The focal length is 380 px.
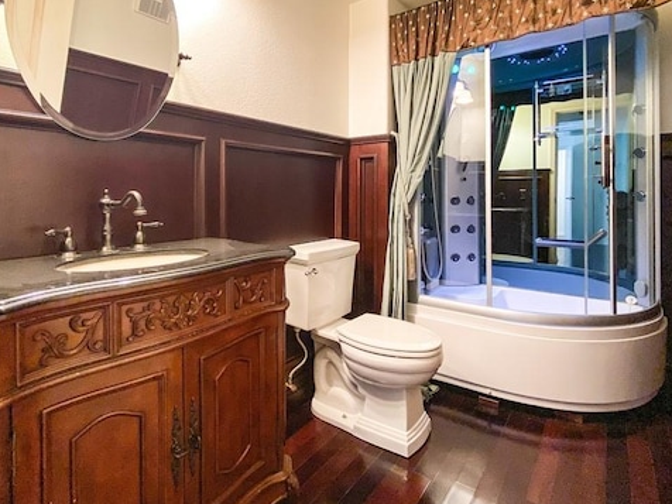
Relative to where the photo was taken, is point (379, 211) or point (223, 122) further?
point (379, 211)

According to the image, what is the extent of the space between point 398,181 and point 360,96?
1.96 feet

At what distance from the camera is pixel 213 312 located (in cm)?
103

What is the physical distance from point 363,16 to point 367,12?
0.11ft

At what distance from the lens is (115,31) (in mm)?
1244

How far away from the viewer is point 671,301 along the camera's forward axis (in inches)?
94.9

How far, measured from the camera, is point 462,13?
2.07 meters

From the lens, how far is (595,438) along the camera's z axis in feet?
6.20

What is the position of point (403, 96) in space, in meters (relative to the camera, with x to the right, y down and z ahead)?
(0.40, -0.95, 2.28)

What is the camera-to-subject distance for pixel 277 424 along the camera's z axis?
4.17 ft

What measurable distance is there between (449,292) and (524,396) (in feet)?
2.38

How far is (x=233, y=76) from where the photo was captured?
1.63 meters

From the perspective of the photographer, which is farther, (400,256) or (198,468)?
(400,256)

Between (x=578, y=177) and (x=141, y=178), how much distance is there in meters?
2.82

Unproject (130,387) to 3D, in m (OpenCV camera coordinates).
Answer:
(-0.46, 0.30, 0.86)

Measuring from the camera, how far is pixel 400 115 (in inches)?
90.6

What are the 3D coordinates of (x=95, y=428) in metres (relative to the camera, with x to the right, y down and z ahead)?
(-0.51, 0.37, 0.81)

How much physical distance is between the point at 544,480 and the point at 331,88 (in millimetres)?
2130

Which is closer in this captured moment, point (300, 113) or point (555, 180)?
point (300, 113)

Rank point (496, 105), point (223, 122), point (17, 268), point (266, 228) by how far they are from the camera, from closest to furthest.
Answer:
point (17, 268) < point (223, 122) < point (266, 228) < point (496, 105)

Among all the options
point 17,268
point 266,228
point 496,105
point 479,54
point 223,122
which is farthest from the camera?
point 496,105

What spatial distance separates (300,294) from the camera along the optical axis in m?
1.85

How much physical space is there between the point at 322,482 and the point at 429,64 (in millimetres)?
2164
